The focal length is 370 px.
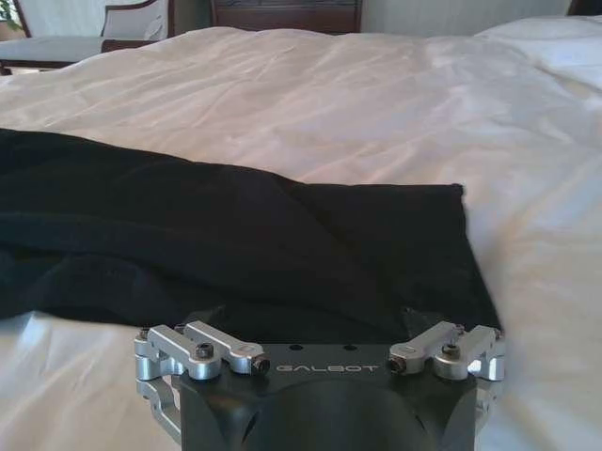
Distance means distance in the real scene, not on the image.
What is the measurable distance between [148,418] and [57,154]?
324 mm

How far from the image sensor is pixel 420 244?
27.9cm

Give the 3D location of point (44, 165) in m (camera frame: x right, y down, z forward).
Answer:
(-0.262, -0.065, 0.380)

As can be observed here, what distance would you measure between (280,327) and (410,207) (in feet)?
0.52

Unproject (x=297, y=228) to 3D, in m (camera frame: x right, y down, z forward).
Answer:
(0.001, 0.000, 0.277)

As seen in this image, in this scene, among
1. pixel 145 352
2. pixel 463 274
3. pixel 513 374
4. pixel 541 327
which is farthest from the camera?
pixel 463 274

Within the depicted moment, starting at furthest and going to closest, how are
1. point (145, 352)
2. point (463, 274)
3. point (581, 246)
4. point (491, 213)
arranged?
point (491, 213), point (581, 246), point (463, 274), point (145, 352)

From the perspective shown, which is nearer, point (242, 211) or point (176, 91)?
point (242, 211)

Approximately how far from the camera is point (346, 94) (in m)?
0.62

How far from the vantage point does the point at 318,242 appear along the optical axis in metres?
0.26

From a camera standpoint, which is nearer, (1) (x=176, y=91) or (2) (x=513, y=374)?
(2) (x=513, y=374)

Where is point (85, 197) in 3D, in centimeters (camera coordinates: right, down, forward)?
(-19.0, -2.8, 32.8)

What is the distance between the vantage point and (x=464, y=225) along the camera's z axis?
0.956ft

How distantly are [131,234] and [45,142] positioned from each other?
0.24 m

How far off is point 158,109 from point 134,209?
12.41 inches

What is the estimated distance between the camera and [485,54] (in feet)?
2.82

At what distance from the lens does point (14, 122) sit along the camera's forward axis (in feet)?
1.76

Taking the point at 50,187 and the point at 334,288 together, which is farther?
the point at 50,187

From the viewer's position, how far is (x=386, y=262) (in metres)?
0.27

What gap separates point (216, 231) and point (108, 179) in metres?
0.15

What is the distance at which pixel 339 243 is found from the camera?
27.0cm

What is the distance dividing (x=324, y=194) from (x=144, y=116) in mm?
354

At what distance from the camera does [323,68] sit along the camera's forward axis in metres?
0.82
